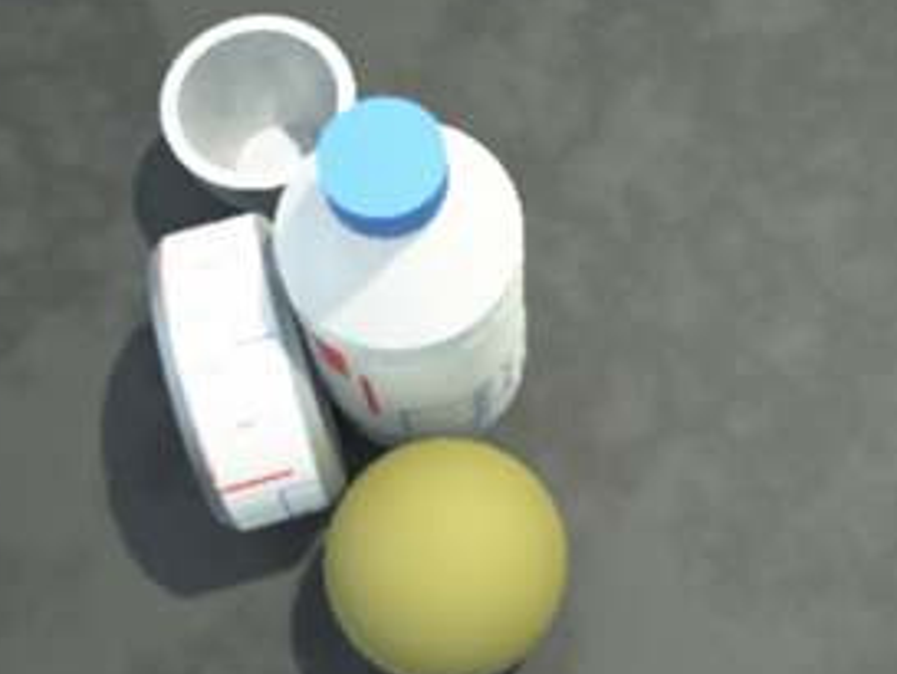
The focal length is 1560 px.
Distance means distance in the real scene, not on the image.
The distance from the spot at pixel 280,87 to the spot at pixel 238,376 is 13 cm.
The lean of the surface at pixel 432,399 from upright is 0 degrees.
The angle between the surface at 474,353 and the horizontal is 90 degrees.
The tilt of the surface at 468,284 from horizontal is 58 degrees.
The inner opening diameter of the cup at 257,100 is 5 cm.
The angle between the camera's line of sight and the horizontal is 71 degrees.
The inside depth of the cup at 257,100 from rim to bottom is 5 cm.
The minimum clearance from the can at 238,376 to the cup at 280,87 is 1 cm.
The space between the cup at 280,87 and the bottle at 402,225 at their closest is 2 cm.
